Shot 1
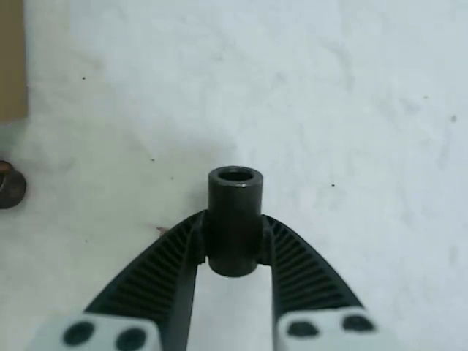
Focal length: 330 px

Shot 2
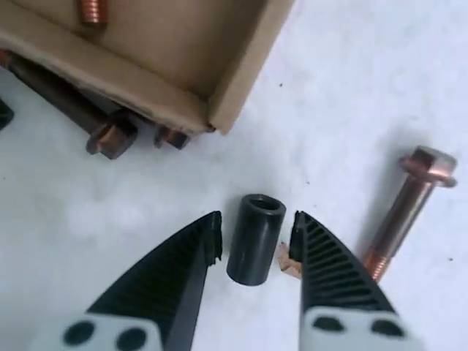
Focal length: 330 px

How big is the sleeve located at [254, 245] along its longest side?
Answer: 0.040 meters
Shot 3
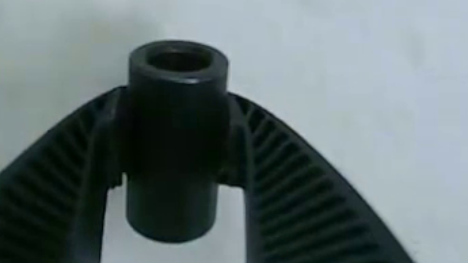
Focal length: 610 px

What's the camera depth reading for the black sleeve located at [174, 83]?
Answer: 0.117 meters
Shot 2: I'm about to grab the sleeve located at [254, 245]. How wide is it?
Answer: 0.019 meters
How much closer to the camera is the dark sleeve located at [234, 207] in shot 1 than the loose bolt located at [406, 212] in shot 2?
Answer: 0.031 meters
